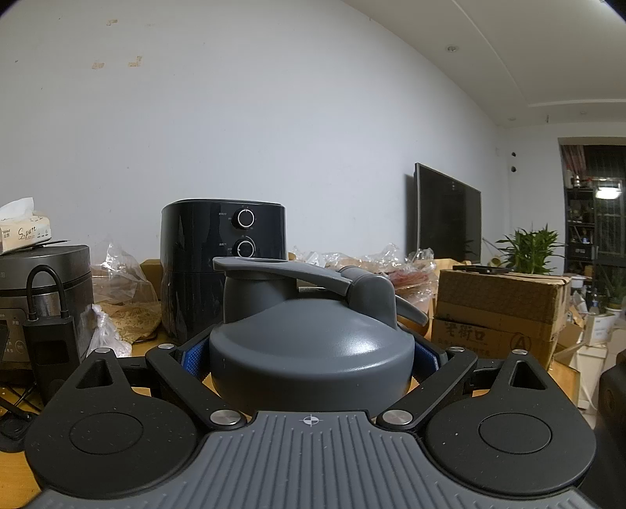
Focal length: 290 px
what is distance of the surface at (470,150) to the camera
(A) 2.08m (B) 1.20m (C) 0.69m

A

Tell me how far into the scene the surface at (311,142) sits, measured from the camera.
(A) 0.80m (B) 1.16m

B

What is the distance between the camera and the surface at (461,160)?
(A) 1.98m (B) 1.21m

A

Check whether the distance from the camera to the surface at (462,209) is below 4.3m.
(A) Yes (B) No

A

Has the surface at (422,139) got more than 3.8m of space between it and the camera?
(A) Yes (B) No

B

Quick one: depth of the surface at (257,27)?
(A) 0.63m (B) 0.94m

B

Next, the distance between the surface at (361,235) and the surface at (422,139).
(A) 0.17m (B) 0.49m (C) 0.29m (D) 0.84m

D

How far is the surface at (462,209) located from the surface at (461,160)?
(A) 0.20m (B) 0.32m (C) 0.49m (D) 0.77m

C

